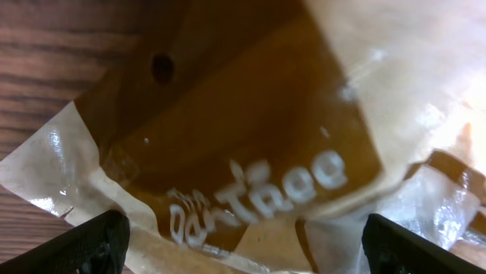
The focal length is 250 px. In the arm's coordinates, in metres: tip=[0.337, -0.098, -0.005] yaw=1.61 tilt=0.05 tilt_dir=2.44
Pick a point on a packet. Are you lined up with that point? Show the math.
Packet: at (262, 121)
Going straight down, the gripper lands at: (241, 224)
Error right in the picture ≈ 0.007 m
Error up in the picture ≈ 0.042 m
Picture right, in the arm's axes = (cos(yaw), sin(yaw)) = (cos(1.61), sin(1.61)) = (-0.039, 0.999)
Picture up, in the arm's axes = (-sin(yaw), cos(yaw)) = (-0.999, -0.039)
Move = error right × picture right + error up × picture up = 0.007 × (-0.039, 0.999) + 0.042 × (-0.999, -0.039) = (-0.042, 0.005) m
New position = tip + move = (0.337, -0.098) + (-0.042, 0.005) = (0.295, -0.093) m
Length of the move = √((-0.042)² + 0.005²) = 0.042 m
Lined up (within 0.02 m)? 0.042 ≥ 0.02, so no
